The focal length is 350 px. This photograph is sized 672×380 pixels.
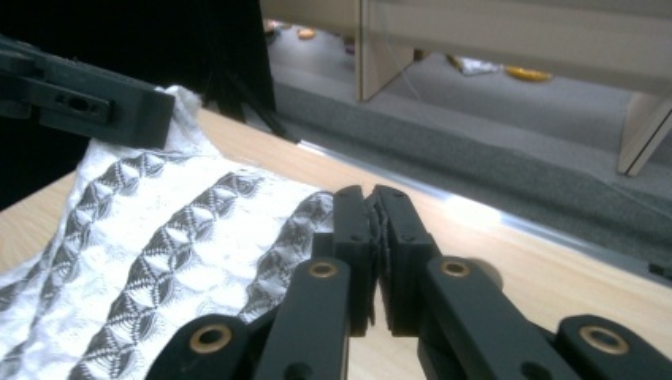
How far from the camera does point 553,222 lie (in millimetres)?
1182

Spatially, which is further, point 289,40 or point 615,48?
point 289,40

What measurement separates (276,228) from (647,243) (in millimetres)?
1420

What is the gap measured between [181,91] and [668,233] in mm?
1510

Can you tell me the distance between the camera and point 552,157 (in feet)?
4.63

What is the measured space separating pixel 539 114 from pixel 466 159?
0.51 m

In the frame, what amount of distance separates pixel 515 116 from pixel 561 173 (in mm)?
416

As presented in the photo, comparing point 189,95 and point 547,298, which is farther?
point 547,298

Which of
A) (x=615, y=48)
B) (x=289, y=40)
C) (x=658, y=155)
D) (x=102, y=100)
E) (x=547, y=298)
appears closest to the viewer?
(x=102, y=100)

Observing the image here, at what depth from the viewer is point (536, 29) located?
47.67 inches

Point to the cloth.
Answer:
(183,230)

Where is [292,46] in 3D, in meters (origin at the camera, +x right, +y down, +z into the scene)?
(-0.293, -0.977, 2.346)

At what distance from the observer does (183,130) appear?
145 millimetres

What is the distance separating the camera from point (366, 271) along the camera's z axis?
7.6 centimetres

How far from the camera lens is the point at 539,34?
1.22 m

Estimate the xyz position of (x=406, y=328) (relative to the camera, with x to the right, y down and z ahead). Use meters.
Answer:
(0.016, 0.032, 0.080)

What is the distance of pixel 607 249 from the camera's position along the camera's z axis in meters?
1.09

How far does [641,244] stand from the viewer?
1.09 m
